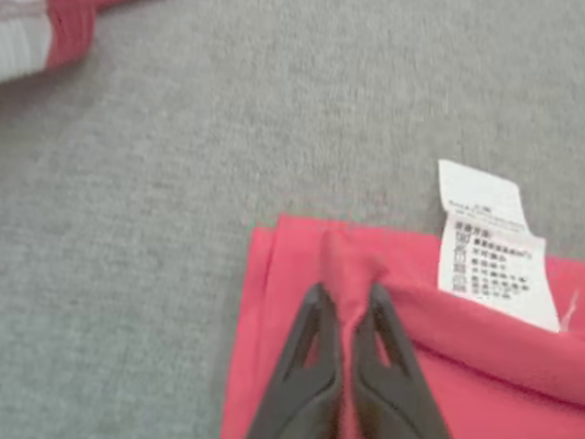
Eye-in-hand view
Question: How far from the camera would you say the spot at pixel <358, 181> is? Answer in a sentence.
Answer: The distance between the lens and the spot at pixel <358, 181> is 0.145 meters.

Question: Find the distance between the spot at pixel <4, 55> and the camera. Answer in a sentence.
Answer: The spot at pixel <4, 55> lies at roughly 0.126 meters from the camera.

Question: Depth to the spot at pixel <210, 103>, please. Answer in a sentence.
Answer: Along the camera's viewing axis, the spot at pixel <210, 103> is 0.153 meters out.

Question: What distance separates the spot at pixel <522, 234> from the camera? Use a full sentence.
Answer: The distance from the camera to the spot at pixel <522, 234> comes out to 0.135 meters.

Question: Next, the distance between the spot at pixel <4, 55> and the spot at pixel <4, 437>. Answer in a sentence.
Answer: A straight line from the spot at pixel <4, 55> to the spot at pixel <4, 437> would be 0.081 meters long.

